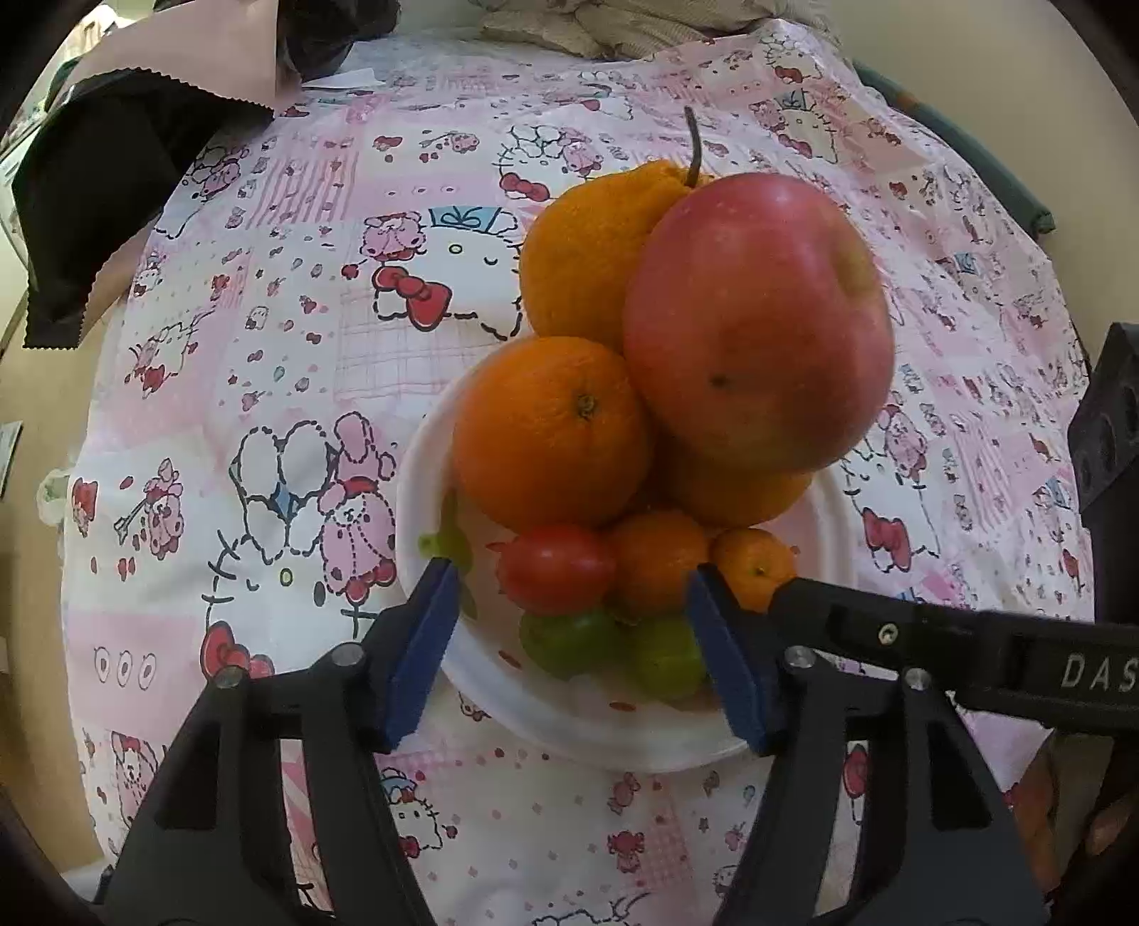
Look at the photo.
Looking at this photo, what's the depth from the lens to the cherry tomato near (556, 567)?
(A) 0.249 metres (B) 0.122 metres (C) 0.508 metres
B
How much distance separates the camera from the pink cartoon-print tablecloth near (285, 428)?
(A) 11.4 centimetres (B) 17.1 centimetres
B
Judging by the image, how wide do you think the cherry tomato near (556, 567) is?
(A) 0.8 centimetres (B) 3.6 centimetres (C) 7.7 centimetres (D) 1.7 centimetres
B
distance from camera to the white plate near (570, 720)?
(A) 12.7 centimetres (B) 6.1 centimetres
A
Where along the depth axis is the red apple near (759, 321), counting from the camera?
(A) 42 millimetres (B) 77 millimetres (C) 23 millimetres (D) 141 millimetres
B
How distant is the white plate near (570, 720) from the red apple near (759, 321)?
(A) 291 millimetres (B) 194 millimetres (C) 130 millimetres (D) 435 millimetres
C
